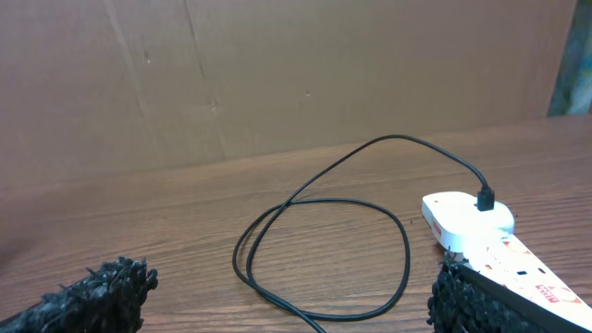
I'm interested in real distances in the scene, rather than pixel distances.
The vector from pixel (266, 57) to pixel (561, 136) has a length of 53.8 cm.
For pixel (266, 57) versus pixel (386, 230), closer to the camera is pixel (386, 230).
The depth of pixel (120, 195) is 57.6 cm.
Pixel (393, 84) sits 57.8 cm from the camera.
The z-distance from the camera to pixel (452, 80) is 57.3 cm.
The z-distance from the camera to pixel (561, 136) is 51.4 cm.
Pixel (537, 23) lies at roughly 52.6 cm from the camera.
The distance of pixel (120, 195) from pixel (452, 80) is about 67.6 cm.
